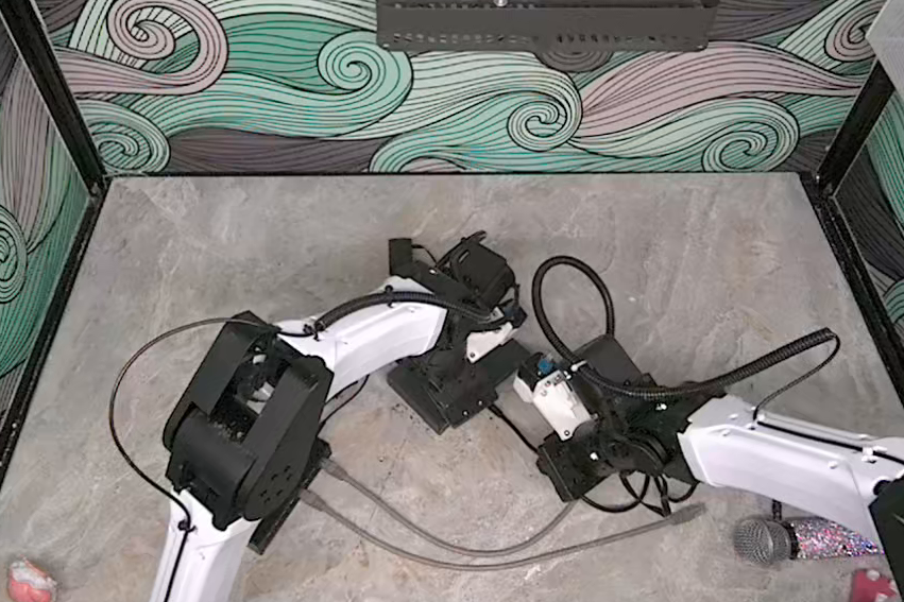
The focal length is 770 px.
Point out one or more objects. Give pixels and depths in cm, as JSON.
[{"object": "upper grey ethernet cable", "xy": [403, 516], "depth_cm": 88.6}]
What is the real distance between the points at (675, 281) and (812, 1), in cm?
42.8
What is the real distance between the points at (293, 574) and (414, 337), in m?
0.350
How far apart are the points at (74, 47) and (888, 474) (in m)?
1.097
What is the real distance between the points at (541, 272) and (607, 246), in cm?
37.8
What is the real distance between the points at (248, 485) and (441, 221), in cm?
70.1
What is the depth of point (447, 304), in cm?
70.6
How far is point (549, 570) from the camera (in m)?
0.849
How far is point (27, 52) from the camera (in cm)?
107.7
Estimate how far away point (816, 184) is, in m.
1.285
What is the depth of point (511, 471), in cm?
92.6
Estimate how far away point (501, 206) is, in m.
1.222
